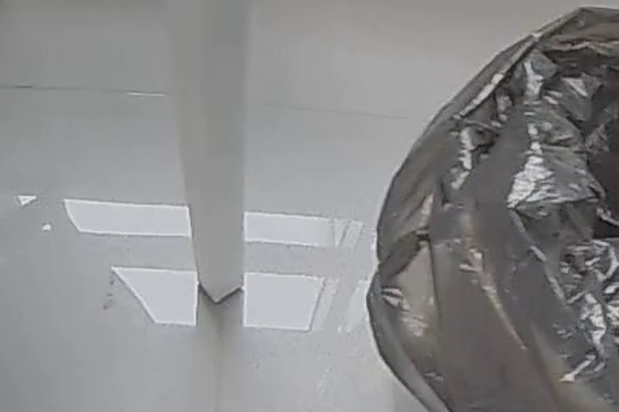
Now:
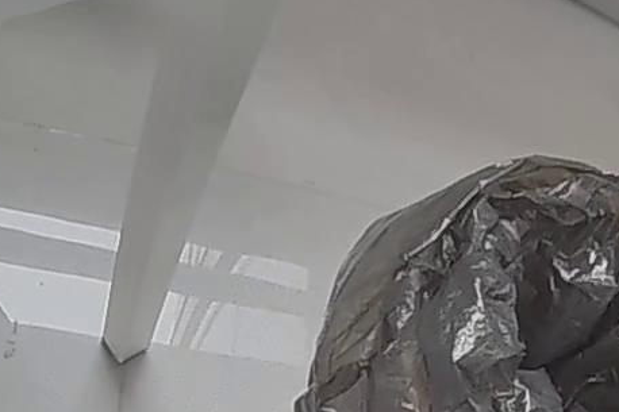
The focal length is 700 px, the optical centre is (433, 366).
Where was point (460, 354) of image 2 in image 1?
[517, 200]
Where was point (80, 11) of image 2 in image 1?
out of view
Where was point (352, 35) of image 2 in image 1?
out of view
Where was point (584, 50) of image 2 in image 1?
out of view
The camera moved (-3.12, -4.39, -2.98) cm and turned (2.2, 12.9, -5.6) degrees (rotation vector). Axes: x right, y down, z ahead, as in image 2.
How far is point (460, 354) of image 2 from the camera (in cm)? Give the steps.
In image 1: (517, 200)
Lens distortion: small
Without the rotation = (517, 200) rotated by (-2.2, -12.9, 5.6) degrees = (373, 230)
Shift in y = 230 - 354 = -124 px
Pixels from centre = 230 - 366 = -136 px
Depth = (focal length * move down - pixels from centre * move ahead) / shift = (700 * (-4.39) - (-136) * (-2.98)) / (-124) = (-3073 - 405.28) / (-124) = -3478.28 / (-124) = 28.1 cm
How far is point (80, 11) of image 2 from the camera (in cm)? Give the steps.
In image 1: out of view, so can't triangulate
Depth by eye: about 54.0 cm
